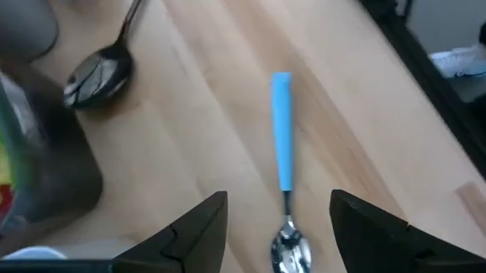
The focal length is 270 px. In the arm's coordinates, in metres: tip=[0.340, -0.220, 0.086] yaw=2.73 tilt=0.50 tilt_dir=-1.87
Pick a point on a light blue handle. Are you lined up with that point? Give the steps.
Light blue handle: at (283, 160)
Where the gripper would land: (276, 198)
Offset right in the image ≈ 0.005 m
Offset up in the image ≈ 0.027 m
Image right, in the arm's axes = (cos(yaw), sin(yaw)) = (cos(2.73), sin(2.73)) = (-0.916, 0.400)
Image up, in the arm's axes = (-sin(yaw), cos(yaw)) = (-0.400, -0.916)
Move = offset right × image right + offset up × image up = 0.005 × (-0.916, 0.400) + 0.027 × (-0.400, -0.916) = (-0.015, -0.023) m
Target = tip + move = (0.340, -0.220) + (-0.015, -0.023) = (0.325, -0.243) m
Length of the move = √((-0.015)² + (-0.023)²) = 0.027 m
Lined up (within 0.02 m)? 0.027 ≥ 0.02, so no
